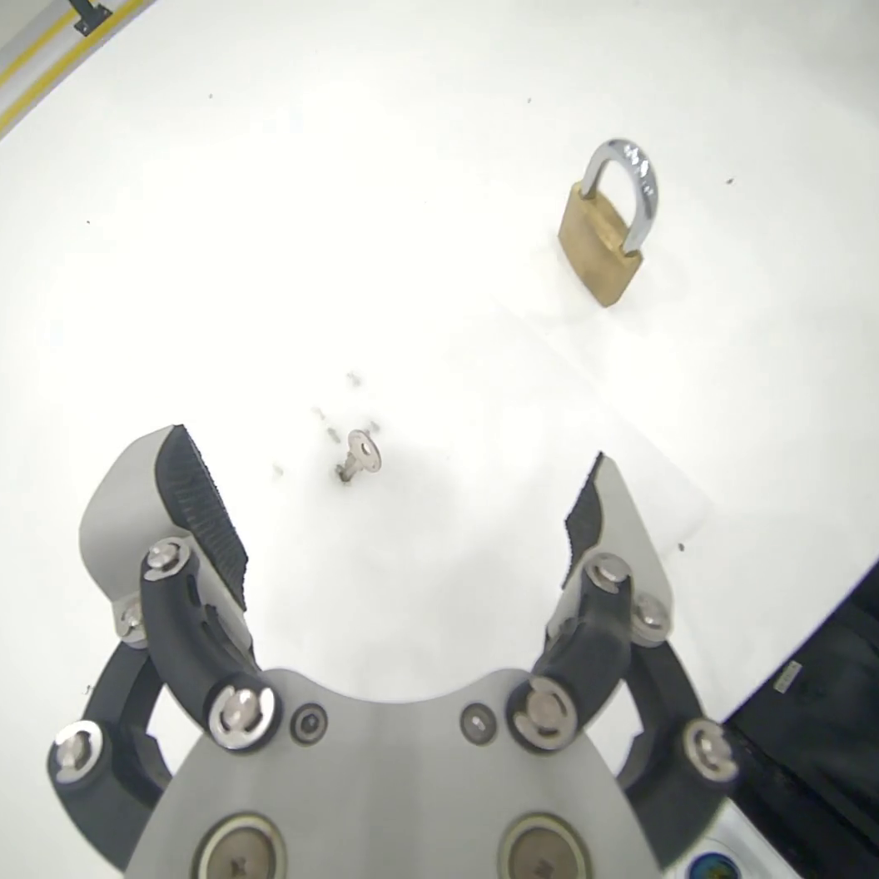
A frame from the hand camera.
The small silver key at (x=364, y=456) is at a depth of 18.5 centimetres.
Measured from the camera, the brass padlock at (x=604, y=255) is 15.8 centimetres away.
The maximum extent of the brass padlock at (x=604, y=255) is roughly 6.0 centimetres.
